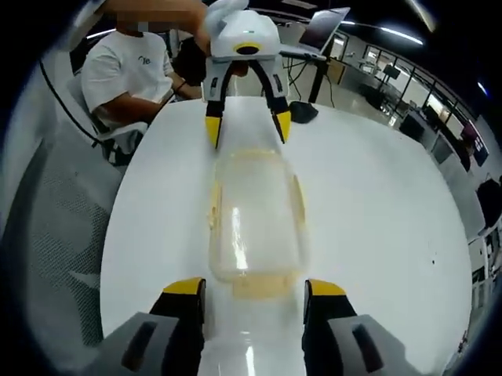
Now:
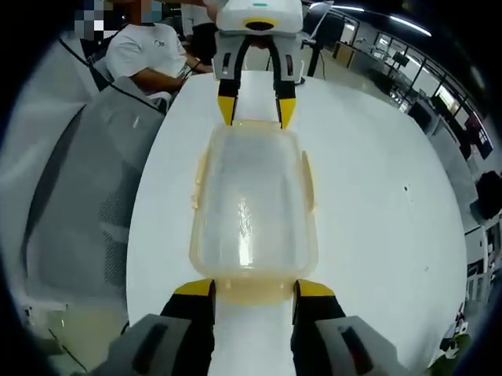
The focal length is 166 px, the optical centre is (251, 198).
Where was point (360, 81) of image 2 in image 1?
[351, 97]
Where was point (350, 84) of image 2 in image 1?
[342, 102]
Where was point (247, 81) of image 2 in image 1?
[238, 116]
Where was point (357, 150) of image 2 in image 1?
[392, 232]
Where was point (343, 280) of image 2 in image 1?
out of view
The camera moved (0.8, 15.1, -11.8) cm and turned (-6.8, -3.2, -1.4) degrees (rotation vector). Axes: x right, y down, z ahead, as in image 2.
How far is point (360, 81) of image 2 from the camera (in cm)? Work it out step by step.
In image 1: (351, 97)
Lens distortion: too large to triangulate
Depth by eye ≈ 238.2 cm
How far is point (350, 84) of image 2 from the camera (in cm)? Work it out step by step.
In image 1: (342, 102)
Lens distortion: too large to triangulate
Depth by eye ≈ 212.6 cm
